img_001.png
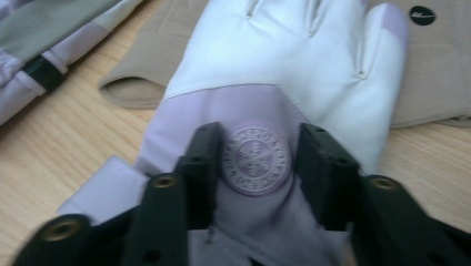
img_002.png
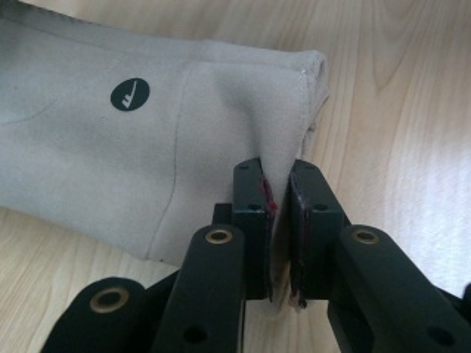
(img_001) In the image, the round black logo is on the right.
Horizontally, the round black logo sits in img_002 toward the left.
